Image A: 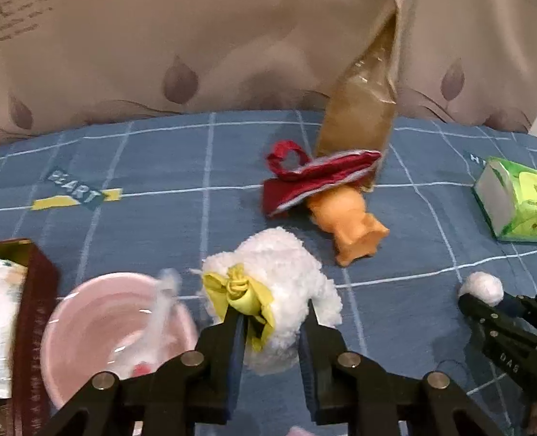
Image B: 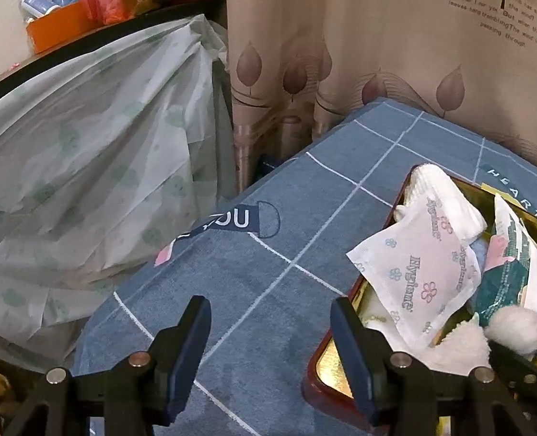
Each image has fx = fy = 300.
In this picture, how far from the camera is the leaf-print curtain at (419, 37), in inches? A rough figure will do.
15 inches
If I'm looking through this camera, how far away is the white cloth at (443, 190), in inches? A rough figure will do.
9 inches
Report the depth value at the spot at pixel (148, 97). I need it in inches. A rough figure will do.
21 inches
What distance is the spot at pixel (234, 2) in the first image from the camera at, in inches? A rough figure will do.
12 inches
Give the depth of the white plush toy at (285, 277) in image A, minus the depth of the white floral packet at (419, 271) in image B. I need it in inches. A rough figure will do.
-2 inches
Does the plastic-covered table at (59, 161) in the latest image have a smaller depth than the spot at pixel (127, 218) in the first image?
No
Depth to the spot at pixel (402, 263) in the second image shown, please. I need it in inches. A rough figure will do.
7 inches
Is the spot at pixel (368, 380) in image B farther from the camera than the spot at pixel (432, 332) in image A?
No
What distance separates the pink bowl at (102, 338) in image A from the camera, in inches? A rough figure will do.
7 inches
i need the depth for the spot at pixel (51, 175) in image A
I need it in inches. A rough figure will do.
13 inches
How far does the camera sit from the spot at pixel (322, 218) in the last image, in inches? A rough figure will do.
11 inches
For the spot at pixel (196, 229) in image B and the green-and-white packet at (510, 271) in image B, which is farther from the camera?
The spot at pixel (196, 229) in image B
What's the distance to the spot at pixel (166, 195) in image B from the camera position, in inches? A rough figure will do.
24 inches
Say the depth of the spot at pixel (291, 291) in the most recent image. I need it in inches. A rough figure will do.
9 inches
